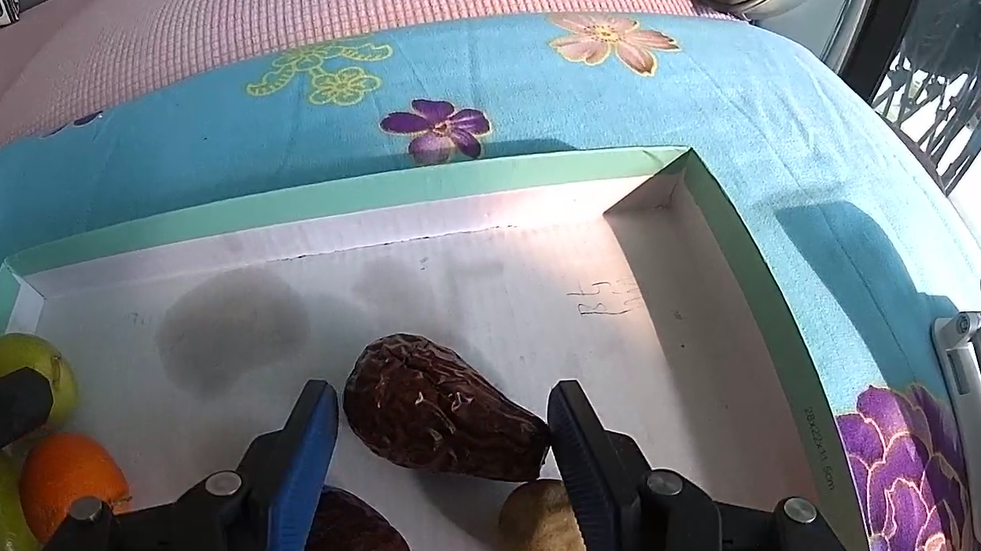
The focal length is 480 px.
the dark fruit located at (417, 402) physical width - 1.1 in.
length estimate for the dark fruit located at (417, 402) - 2.0 in.
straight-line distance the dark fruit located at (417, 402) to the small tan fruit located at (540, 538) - 1.7 in.
